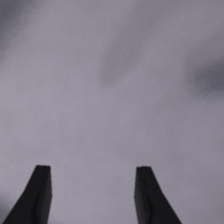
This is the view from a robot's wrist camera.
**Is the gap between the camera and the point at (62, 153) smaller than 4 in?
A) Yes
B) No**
B)

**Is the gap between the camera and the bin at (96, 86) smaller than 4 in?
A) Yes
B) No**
B)

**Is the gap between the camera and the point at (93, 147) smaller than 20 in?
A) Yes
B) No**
A)

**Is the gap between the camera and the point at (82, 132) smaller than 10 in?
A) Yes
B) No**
A)

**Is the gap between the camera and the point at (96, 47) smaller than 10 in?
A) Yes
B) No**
A)

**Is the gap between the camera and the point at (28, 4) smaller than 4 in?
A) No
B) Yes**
A)

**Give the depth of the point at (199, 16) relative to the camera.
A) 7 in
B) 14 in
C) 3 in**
A)

